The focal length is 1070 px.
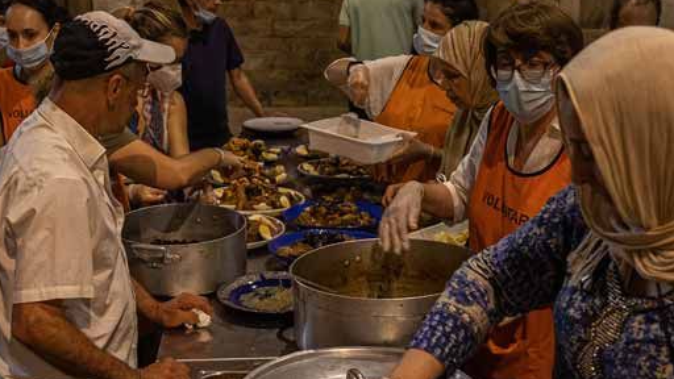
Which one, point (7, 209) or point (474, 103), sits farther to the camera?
point (474, 103)

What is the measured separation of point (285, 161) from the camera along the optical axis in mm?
5634

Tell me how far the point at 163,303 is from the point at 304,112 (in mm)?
11046

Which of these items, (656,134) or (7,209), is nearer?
(656,134)

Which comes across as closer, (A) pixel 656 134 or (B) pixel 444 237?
(A) pixel 656 134

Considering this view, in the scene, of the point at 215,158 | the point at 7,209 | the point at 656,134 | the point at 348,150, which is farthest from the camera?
the point at 348,150

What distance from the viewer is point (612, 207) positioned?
1482 millimetres

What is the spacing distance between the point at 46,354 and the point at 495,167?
122 cm

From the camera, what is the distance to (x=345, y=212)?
14.1ft

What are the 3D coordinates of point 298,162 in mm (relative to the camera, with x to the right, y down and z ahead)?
(-200, -135, 5533)

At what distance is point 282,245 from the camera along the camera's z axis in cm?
386

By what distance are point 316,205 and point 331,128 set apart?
38cm

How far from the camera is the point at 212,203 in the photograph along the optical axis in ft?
13.0

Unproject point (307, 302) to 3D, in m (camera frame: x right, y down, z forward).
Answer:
(-0.07, 0.28, 2.62)

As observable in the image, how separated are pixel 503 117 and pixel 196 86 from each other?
350cm

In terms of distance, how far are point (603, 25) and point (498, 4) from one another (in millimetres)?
4354

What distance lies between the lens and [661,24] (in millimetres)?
6058

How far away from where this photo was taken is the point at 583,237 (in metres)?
1.77

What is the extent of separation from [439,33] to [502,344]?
12.6 ft

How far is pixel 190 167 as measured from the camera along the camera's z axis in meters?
3.38

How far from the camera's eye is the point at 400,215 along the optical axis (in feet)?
9.16

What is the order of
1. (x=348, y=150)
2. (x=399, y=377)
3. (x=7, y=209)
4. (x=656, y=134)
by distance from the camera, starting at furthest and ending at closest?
1. (x=348, y=150)
2. (x=7, y=209)
3. (x=399, y=377)
4. (x=656, y=134)

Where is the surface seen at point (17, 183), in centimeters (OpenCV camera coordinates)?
(-70, -1, 234)
